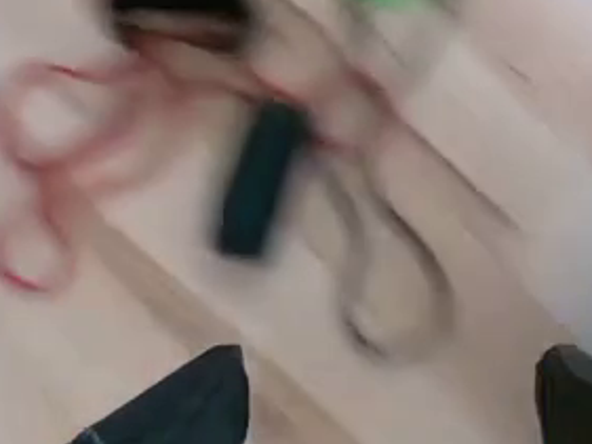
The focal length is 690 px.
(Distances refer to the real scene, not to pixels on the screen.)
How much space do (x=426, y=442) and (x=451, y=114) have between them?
112 millimetres

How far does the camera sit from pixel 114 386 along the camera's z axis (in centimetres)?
24.0

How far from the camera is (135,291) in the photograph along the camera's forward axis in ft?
0.80

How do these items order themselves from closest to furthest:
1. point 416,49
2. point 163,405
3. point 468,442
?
point 163,405, point 468,442, point 416,49

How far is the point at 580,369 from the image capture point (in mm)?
92

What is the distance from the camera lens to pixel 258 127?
0.23 m

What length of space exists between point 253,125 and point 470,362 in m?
0.11

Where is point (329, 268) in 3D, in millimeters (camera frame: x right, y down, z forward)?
(12, 16, 235)

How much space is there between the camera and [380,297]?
0.23 meters

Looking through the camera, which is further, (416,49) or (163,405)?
(416,49)

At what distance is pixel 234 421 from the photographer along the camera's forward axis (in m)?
0.10

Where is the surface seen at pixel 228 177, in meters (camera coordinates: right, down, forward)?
(-0.022, -0.014, 0.231)

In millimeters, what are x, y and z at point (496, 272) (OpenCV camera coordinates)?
(67, 17, 227)

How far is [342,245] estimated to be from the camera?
236 mm

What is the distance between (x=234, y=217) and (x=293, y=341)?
4.7 cm

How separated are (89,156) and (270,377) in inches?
4.04

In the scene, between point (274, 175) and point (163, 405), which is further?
point (274, 175)

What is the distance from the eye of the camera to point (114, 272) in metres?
0.25

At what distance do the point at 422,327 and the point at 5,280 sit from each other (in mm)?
149

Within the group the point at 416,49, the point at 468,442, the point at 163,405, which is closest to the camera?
the point at 163,405

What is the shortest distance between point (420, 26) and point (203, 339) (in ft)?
0.44

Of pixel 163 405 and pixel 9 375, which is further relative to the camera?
pixel 9 375

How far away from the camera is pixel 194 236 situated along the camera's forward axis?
244mm
